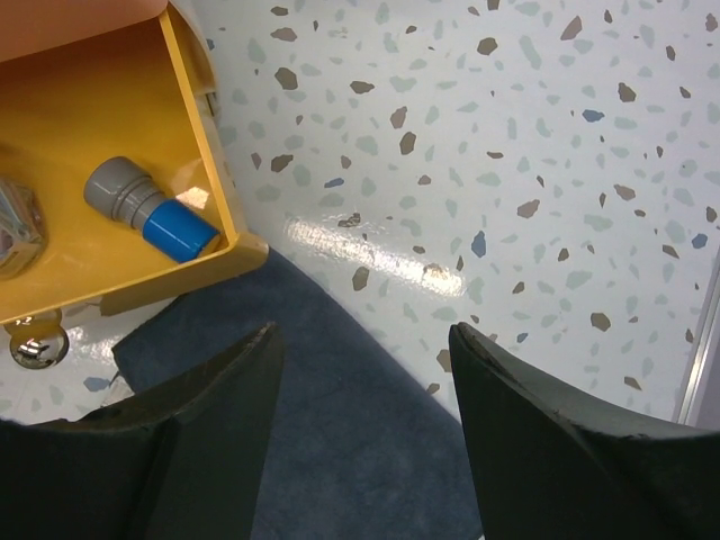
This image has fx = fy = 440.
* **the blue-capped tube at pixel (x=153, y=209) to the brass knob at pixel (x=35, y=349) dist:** 8 cm
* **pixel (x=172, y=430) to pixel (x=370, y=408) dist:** 29 cm
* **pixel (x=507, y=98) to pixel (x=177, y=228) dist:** 29 cm
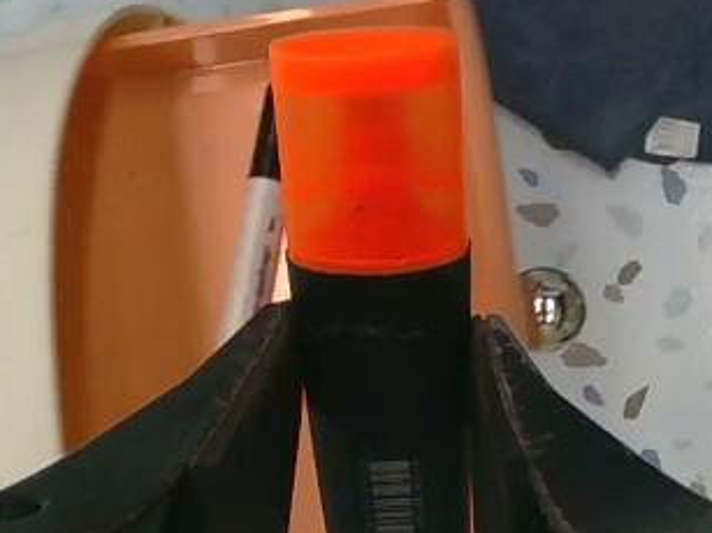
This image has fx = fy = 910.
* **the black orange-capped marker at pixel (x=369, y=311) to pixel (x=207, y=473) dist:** 5 cm
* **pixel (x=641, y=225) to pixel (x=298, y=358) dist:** 33 cm
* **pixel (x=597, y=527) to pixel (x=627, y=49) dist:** 40 cm
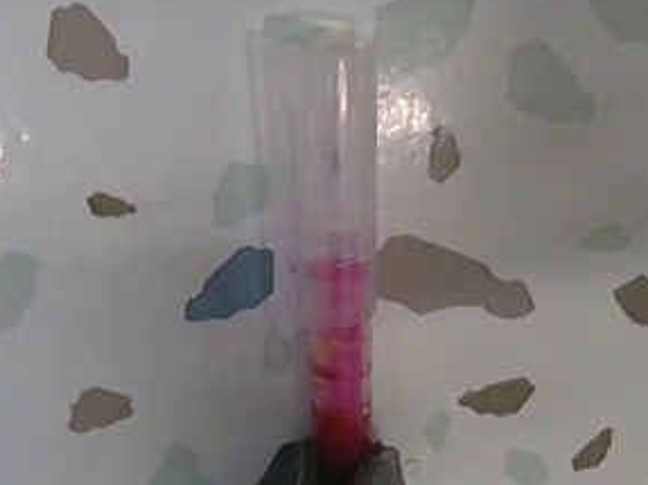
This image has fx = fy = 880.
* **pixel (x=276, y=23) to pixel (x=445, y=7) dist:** 2 cm
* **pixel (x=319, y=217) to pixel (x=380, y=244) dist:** 1 cm
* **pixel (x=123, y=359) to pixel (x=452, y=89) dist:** 6 cm
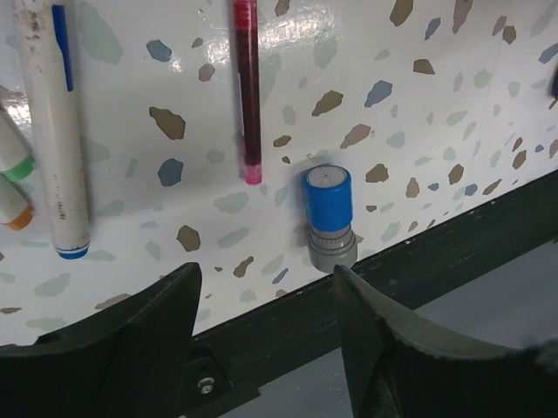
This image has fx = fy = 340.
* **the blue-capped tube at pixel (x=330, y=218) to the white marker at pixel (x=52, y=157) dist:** 14 cm
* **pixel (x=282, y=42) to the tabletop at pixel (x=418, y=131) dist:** 11 cm
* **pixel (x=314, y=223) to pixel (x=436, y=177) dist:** 11 cm
